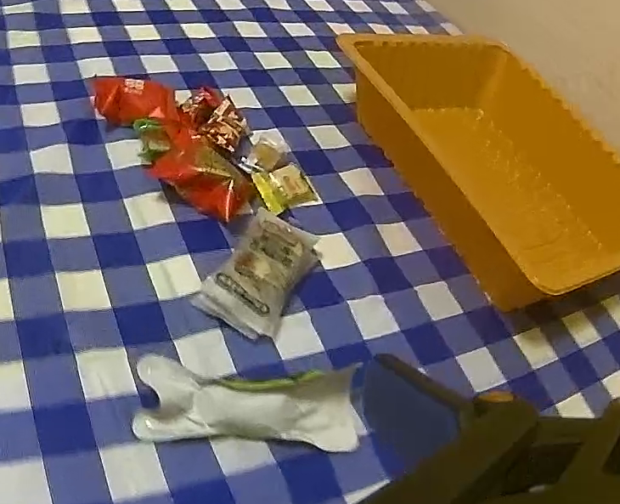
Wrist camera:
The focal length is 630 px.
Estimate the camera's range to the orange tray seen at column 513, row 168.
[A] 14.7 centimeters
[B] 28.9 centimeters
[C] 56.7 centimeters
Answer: [C] 56.7 centimeters
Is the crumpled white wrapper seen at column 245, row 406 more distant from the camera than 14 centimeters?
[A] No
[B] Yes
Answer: [B] Yes
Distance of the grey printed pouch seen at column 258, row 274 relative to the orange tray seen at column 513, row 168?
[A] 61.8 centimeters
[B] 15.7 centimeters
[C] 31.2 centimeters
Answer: [C] 31.2 centimeters
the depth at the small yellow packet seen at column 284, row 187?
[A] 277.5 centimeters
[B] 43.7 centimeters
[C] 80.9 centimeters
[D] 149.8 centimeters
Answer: [B] 43.7 centimeters
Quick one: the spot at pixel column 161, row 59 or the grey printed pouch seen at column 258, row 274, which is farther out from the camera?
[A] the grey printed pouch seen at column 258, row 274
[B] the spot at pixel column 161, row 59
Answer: [B] the spot at pixel column 161, row 59
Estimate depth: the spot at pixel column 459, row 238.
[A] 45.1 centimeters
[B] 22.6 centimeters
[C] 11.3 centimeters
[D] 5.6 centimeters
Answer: [A] 45.1 centimeters
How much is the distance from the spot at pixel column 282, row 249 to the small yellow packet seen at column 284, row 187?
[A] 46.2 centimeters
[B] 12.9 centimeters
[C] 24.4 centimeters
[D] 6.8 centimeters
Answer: [D] 6.8 centimeters
